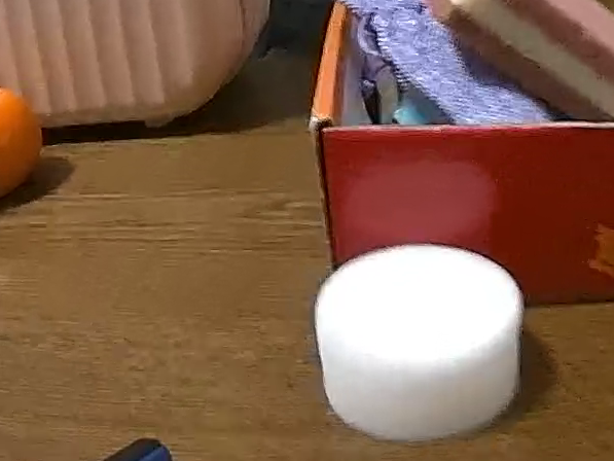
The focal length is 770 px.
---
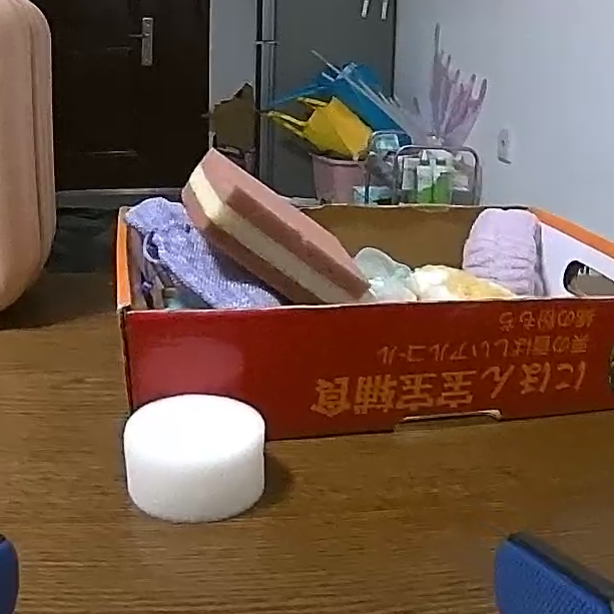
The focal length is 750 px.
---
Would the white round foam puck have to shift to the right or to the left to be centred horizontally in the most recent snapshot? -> Right.
